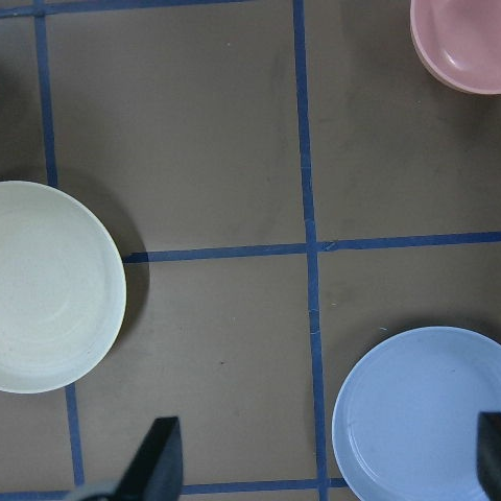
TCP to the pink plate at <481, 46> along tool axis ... 311 millimetres
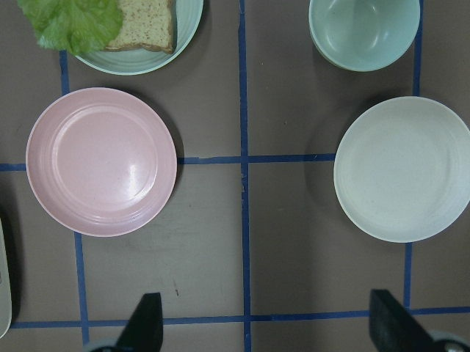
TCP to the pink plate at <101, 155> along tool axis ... 321 millimetres
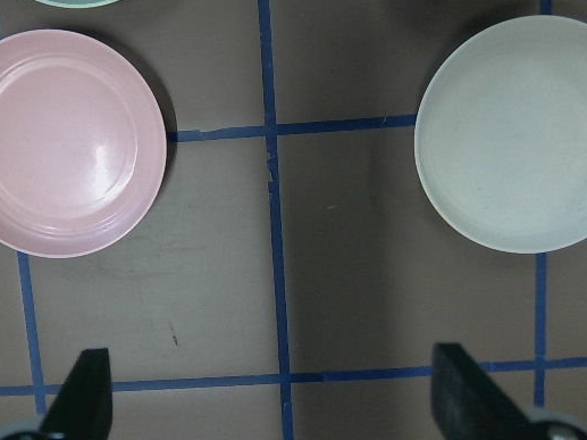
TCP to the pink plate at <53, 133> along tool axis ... 327 millimetres
